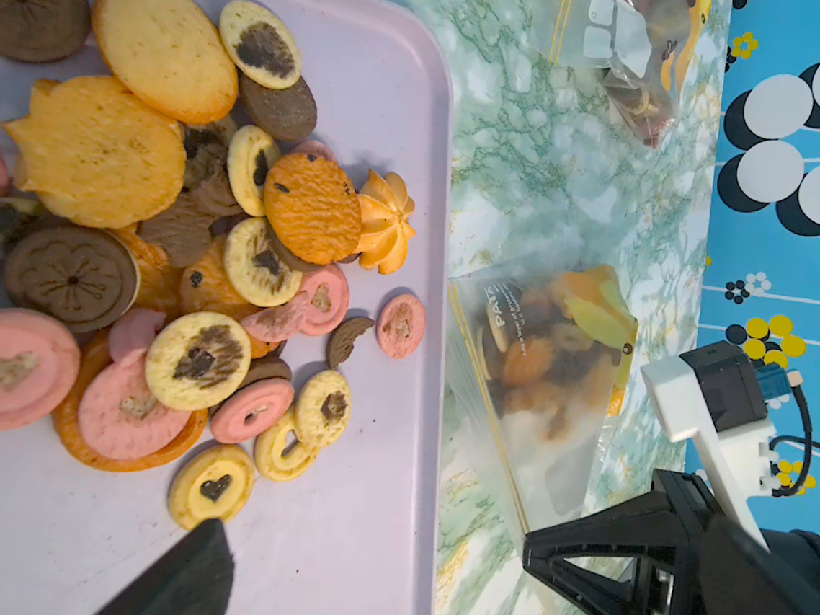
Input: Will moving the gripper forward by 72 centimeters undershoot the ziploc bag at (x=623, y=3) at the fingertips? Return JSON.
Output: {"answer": false}
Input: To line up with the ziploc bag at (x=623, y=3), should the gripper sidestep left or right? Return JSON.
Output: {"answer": "right"}
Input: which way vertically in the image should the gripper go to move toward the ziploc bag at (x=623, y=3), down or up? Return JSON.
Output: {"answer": "up"}
